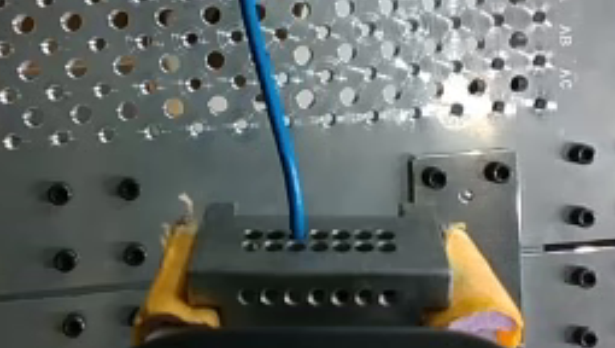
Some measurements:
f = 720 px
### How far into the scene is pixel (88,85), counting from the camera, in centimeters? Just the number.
31.9

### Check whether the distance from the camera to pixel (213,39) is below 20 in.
Yes

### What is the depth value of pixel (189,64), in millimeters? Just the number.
322

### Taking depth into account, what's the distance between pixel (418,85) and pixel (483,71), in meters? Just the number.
0.031

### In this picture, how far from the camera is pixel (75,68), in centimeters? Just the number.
32.1

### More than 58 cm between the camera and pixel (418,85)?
No

